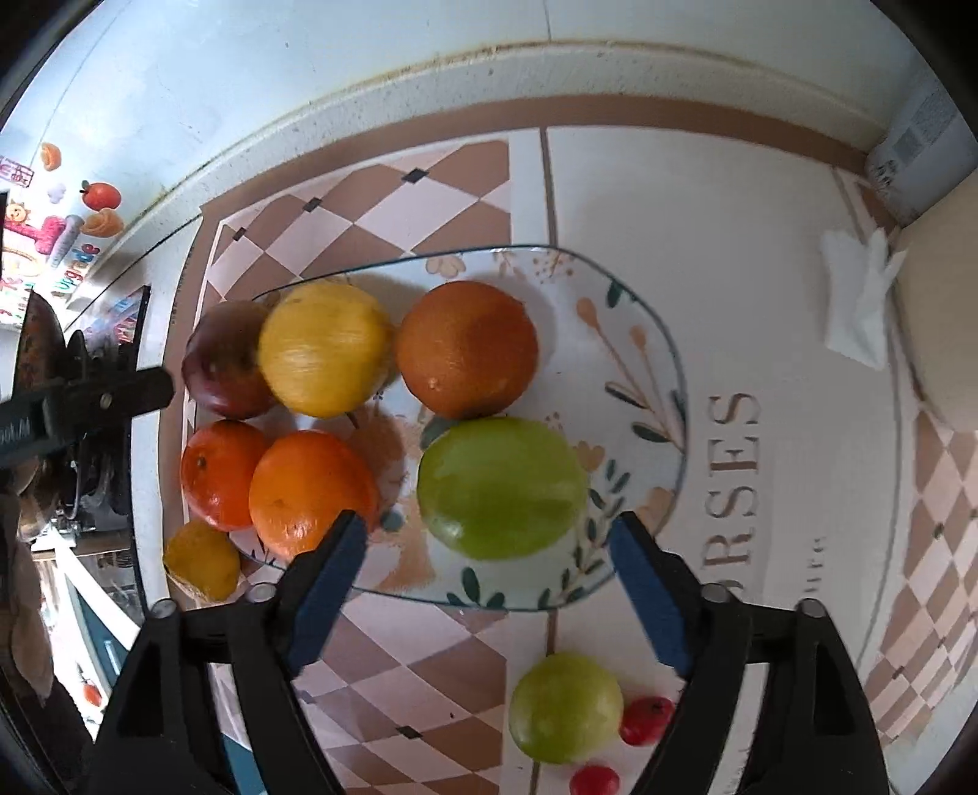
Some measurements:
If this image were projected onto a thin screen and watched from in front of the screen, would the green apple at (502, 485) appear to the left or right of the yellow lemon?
right

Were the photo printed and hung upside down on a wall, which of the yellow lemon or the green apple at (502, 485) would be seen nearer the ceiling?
the green apple

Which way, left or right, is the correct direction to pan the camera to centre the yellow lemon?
left

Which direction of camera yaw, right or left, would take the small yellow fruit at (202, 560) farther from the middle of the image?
right

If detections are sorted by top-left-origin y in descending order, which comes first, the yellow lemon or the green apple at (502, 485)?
the green apple

